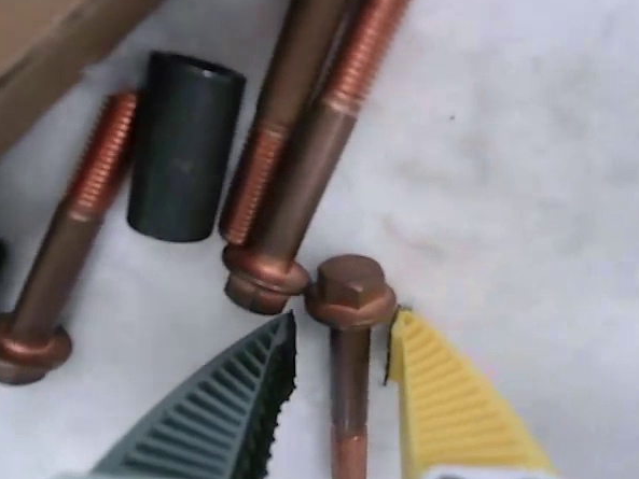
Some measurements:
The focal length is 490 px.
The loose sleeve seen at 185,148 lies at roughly 9.8cm from the camera.
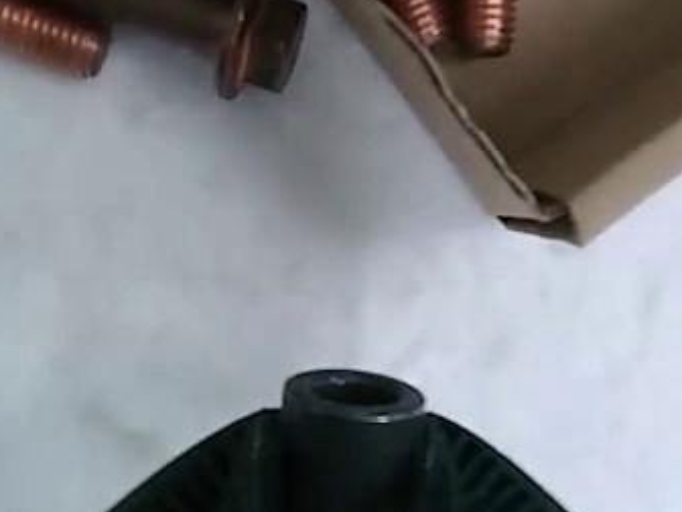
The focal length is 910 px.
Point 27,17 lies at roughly 14.9cm from the camera.
